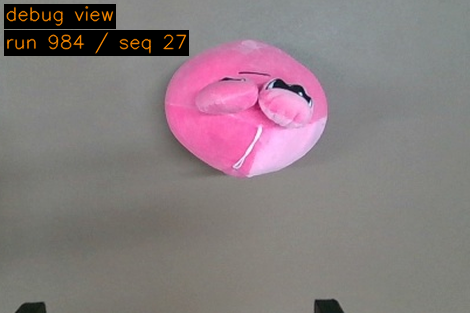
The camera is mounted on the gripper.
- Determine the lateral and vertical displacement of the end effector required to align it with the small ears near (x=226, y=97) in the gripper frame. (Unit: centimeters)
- 2.8 centimetres to the right, 7.3 centimetres up
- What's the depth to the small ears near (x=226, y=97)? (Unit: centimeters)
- 42.9 centimetres
